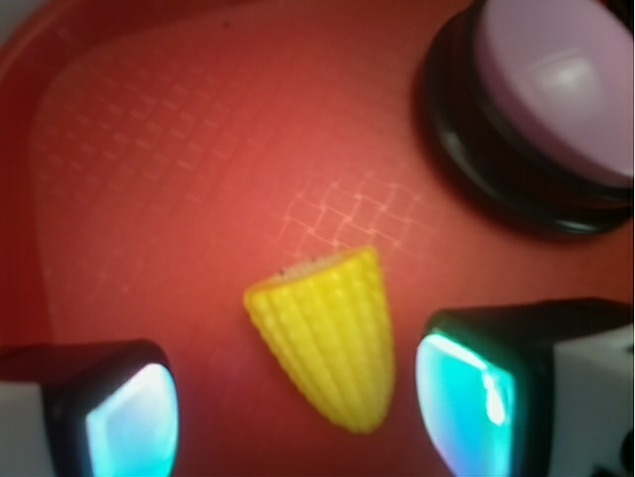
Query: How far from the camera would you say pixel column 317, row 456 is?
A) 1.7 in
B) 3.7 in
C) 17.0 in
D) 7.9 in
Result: B)
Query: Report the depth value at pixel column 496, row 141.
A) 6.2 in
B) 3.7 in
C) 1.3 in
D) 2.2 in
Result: B)
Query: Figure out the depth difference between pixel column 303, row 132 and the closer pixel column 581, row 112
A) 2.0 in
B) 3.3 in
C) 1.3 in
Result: C)
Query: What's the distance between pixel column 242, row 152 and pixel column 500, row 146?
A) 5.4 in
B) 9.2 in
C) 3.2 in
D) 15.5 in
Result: C)
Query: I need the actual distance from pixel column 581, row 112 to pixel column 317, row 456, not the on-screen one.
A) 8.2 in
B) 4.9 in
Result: B)
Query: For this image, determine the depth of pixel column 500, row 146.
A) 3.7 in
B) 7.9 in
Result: A)
